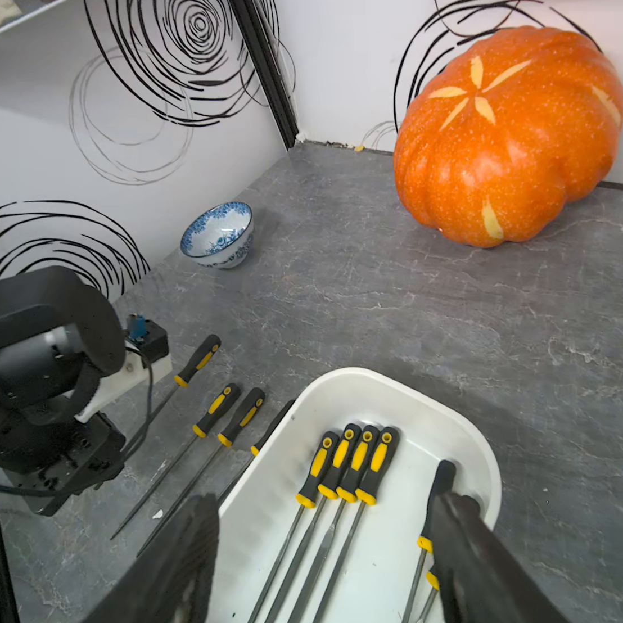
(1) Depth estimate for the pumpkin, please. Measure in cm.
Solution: It's roughly 34.8 cm from the lens.
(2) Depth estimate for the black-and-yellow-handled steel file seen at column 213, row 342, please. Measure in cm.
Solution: It's roughly 46.3 cm from the lens.
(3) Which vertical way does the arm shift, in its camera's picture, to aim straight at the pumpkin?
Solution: Up from the camera's view.
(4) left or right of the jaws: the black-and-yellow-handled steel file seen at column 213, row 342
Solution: Left.
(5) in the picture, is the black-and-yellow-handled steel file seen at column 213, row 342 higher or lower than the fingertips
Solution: The black-and-yellow-handled steel file seen at column 213, row 342 is higher in the picture.
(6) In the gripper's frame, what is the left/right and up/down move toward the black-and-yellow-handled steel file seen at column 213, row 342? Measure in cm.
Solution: It's 14.0 cm to the left and 16.5 cm down in the gripper's frame.
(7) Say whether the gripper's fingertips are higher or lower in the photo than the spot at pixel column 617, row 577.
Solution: The gripper's fingertips are higher in the photo.
